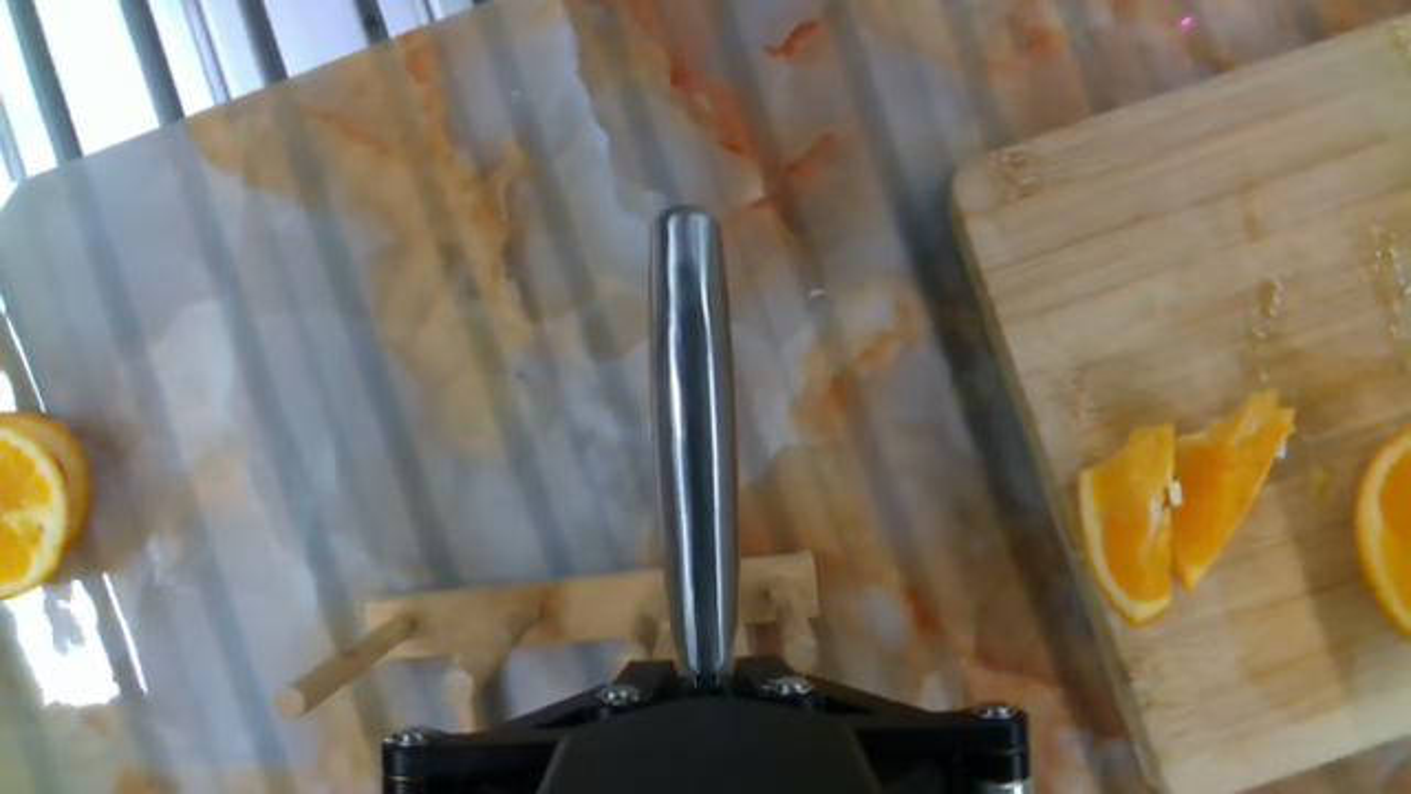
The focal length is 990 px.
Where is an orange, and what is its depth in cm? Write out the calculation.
Location: (1226, 455)
Endpoints: (1173, 549), (1258, 392)
Apparent span = √((1258 - 1173)² + (549 - 392)²) = 179 px
Real span ≈ 5.7 cm
Depth = focal length · real span / apparent span = 990 · 5.7 / 179 = 31.5 cm
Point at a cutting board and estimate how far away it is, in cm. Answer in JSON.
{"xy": [1187, 234], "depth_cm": 34.7}
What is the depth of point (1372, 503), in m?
0.333
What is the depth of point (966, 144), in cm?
36.5
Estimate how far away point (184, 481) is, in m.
0.367
